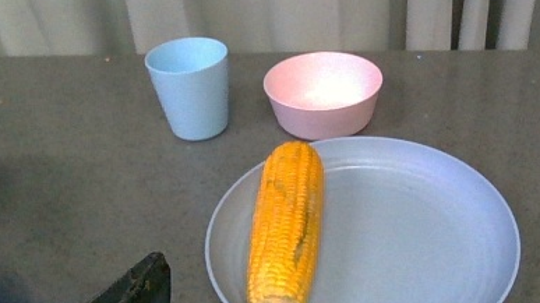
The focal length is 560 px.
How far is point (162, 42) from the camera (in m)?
0.70
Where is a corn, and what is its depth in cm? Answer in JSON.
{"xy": [285, 239], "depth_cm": 36.7}
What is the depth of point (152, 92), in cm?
62.7
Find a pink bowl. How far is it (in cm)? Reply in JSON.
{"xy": [321, 92], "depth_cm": 60.2}
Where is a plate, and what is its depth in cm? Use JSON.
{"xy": [417, 260], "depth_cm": 40.5}
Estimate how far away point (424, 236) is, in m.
0.42
